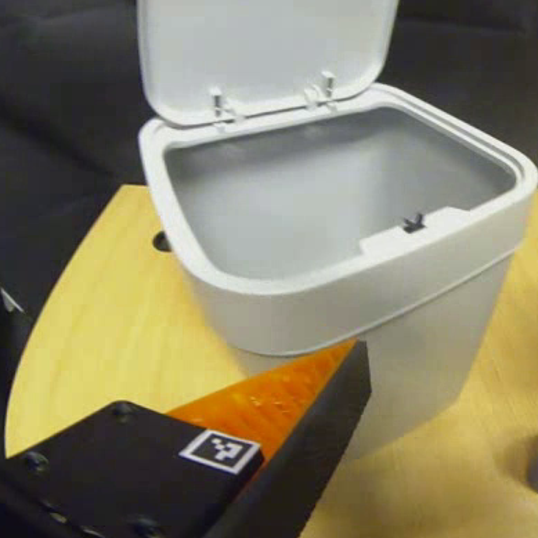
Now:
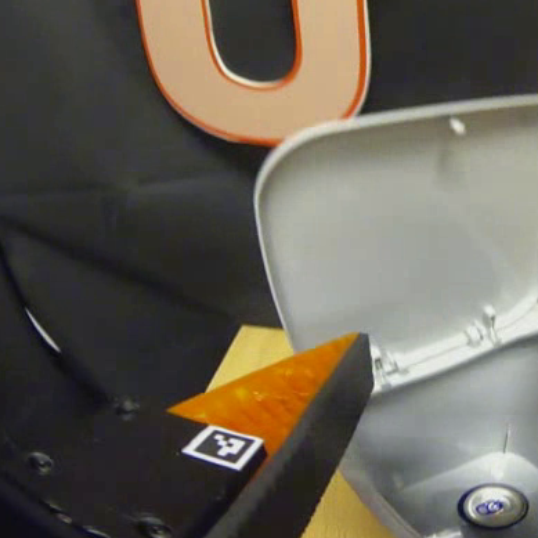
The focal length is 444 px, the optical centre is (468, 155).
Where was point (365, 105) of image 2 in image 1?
out of view
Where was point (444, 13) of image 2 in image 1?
out of view
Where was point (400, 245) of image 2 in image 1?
out of view
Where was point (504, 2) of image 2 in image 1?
out of view
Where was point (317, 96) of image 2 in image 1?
out of view
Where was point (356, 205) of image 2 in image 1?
out of view
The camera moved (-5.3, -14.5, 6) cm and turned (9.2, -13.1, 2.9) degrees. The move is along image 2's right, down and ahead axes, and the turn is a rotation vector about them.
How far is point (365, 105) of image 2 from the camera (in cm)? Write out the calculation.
In image 1: out of view, so can't triangulate
Depth ≈ 42.7 cm
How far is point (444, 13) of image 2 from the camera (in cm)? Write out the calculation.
In image 1: out of view, so can't triangulate
Depth ≈ 39.1 cm
